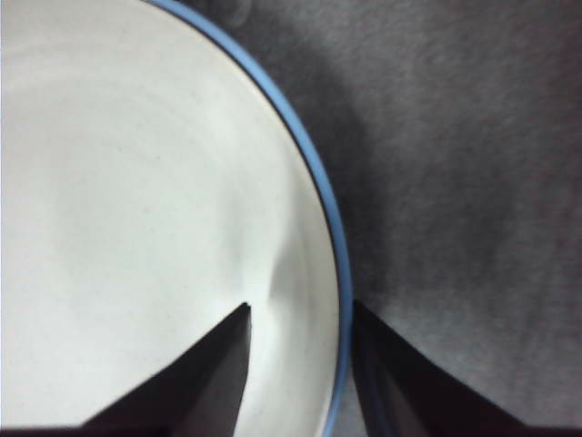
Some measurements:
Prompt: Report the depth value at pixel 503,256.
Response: Along the camera's viewing axis, pixel 503,256 is 0.13 m out.

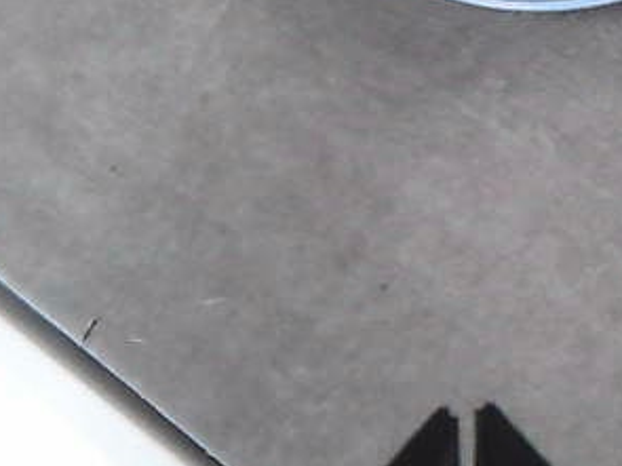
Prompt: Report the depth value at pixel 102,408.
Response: Along the camera's viewing axis, pixel 102,408 is 0.36 m out.

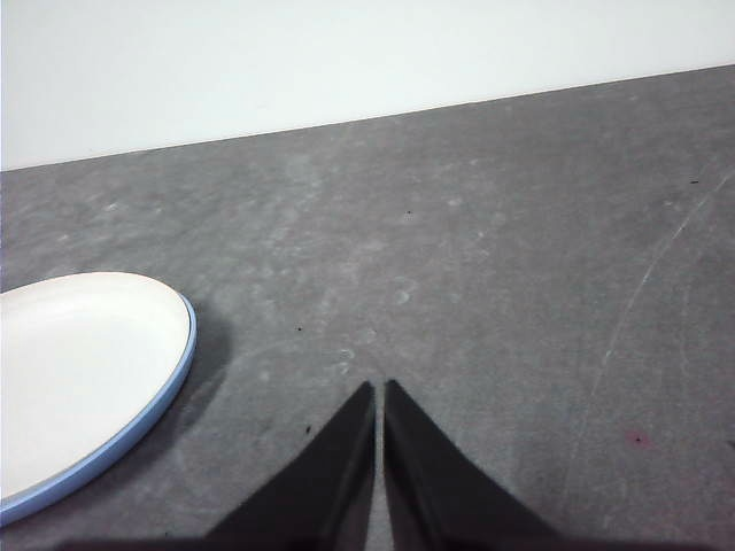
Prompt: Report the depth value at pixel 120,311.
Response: Along the camera's viewing axis, pixel 120,311 is 0.39 m out.

